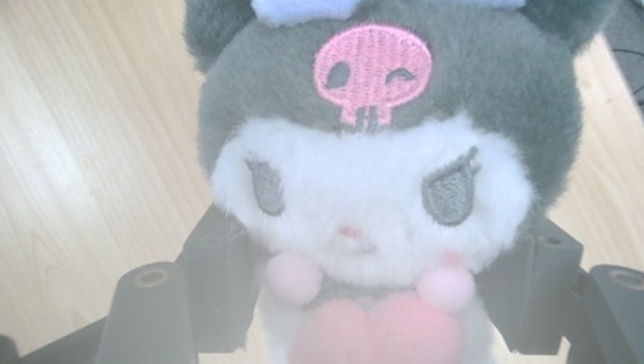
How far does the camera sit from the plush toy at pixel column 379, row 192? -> Around 6.9 centimetres
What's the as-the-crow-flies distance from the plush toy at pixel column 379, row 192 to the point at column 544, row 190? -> Around 3.2 centimetres
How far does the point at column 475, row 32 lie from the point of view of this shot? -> Around 6.4 centimetres
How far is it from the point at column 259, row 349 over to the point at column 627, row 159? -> Around 34.8 centimetres
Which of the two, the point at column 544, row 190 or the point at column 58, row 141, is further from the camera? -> The point at column 58, row 141
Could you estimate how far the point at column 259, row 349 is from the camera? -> Around 31.2 centimetres
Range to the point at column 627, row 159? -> Around 31.9 centimetres
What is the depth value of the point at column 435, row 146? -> Around 6.7 centimetres
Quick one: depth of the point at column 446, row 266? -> Around 7.5 centimetres
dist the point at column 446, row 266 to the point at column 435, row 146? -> Around 2.4 centimetres
